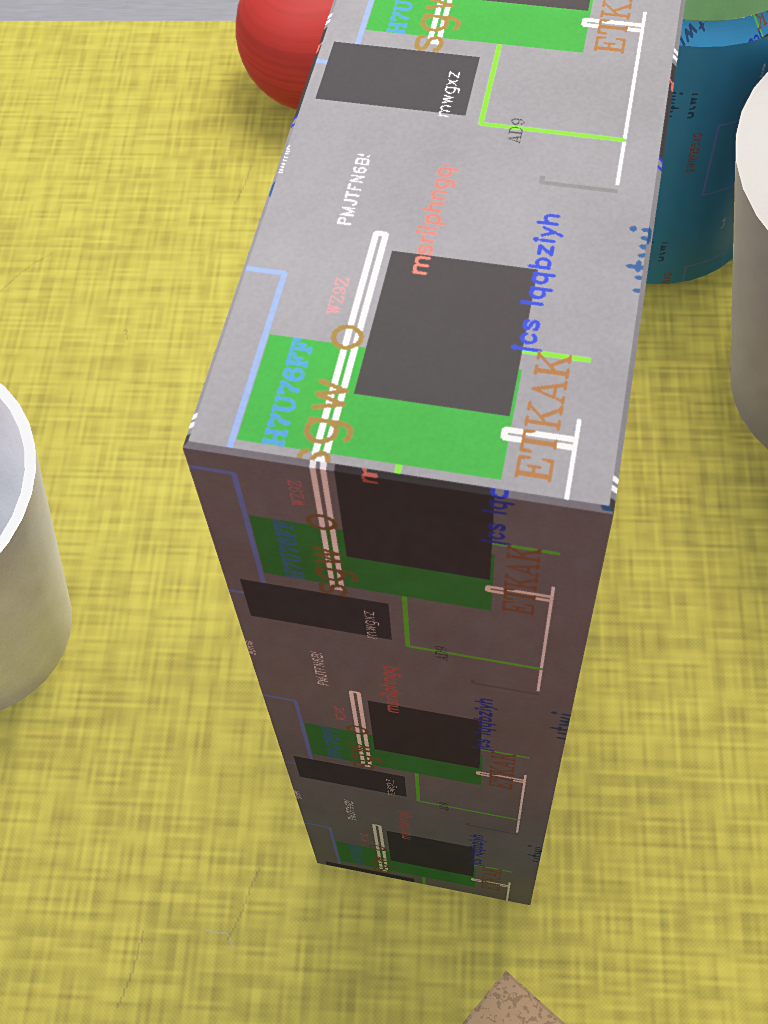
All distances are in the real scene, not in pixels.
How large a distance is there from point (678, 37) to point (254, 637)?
0.13 metres

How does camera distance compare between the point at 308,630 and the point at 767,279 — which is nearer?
the point at 308,630

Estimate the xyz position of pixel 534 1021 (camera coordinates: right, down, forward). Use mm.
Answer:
(32, 109, 279)

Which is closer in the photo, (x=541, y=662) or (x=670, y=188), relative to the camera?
(x=541, y=662)

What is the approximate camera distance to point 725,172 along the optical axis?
1.437 feet

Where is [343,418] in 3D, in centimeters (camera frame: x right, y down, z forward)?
(-0.6, -1.4, 19.2)

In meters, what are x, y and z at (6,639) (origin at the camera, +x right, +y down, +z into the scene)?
(-0.109, 0.037, 0.375)

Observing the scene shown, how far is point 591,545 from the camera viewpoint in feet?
0.63

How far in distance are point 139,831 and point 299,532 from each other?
21.7 centimetres

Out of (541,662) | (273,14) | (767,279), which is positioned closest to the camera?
(541,662)

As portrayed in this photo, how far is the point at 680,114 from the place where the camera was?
0.41m

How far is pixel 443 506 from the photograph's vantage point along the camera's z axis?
0.19 metres

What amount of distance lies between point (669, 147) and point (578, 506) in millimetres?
277

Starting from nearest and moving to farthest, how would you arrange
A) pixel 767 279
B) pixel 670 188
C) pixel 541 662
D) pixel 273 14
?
pixel 541 662
pixel 767 279
pixel 670 188
pixel 273 14

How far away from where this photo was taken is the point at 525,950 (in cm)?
37.1

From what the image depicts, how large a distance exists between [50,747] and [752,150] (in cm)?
27.7

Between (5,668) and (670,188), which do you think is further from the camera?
(670,188)

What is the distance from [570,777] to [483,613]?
0.19m

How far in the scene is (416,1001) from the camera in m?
0.37

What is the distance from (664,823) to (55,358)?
27.3 centimetres

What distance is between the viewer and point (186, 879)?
1.266 feet

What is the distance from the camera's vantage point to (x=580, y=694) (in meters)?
0.41

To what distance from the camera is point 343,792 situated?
1.052 ft
